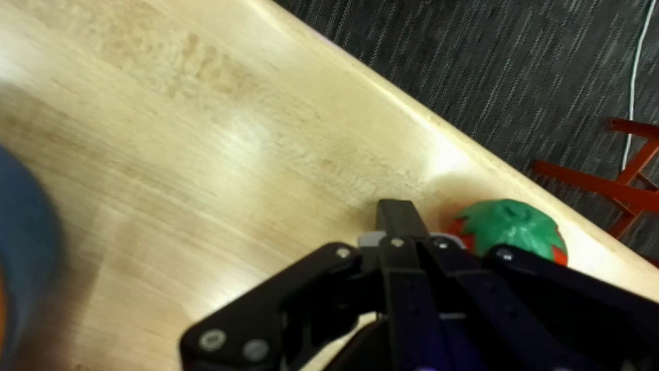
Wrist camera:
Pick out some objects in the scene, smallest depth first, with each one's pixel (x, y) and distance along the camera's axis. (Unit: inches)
1. blue bowl: [30, 239]; 5.2 in
2. red and green toy strawberry: [482, 226]; 6.1 in
3. red metal stand: [634, 194]; 36.4 in

